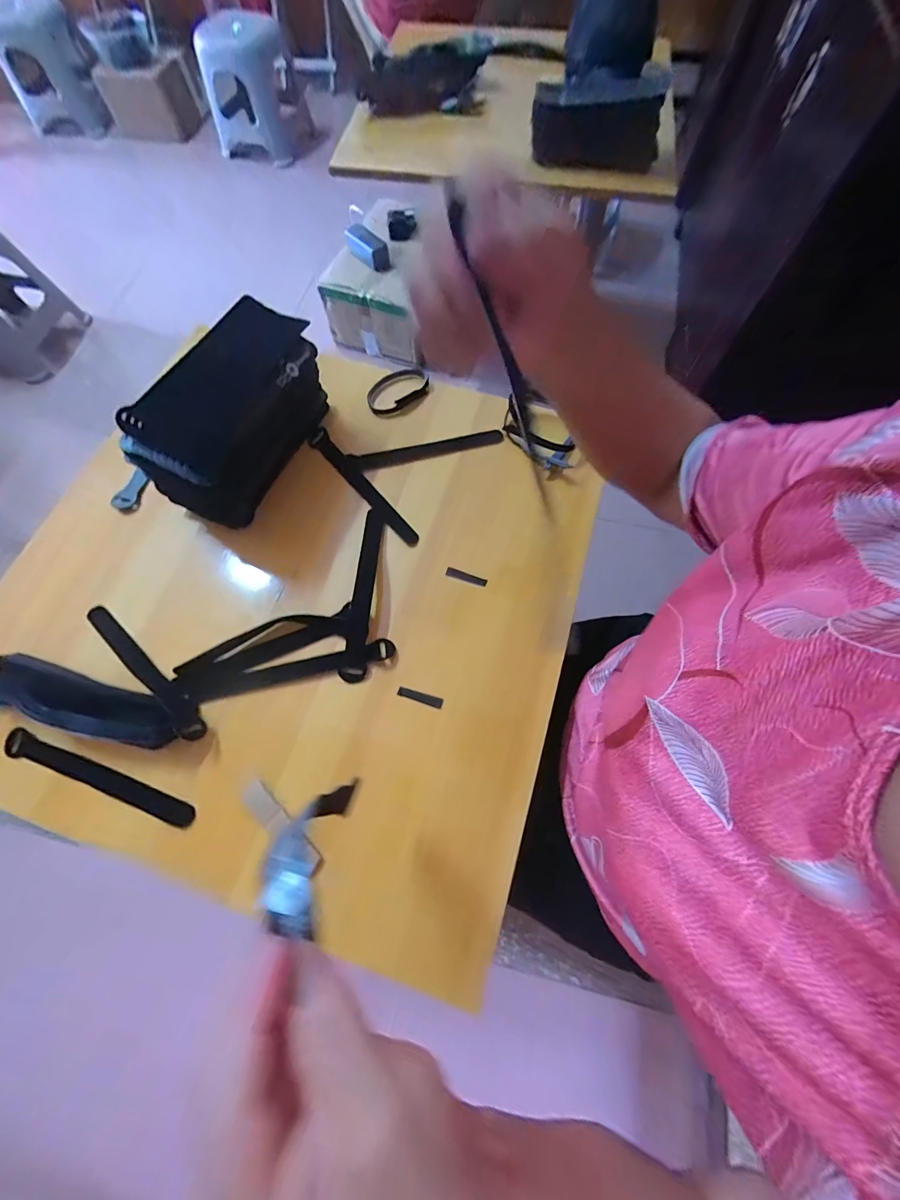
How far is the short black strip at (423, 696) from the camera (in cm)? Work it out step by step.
Opposite edges: (397, 690), (442, 704)
Real size ~ 4.6 cm
Size in the image = sqrt((442 - 397)**2 + (704 - 690)**2) = 47 px
Focal length ~ 410 px
Distance from the camera = focal length * real size / size in the image = 410 * 4.6 / 47 = 40.1 cm
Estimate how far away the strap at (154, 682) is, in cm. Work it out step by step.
Opposite edges: (97, 606), (201, 739)
Real size ~ 16.4 cm
Size in the image = sqrt((201 - 97)**2 + (739 - 606)**2) = 169 px
Distance from the camera = focal length * real size / size in the image = 410 * 16.4 / 169 = 39.8 cm
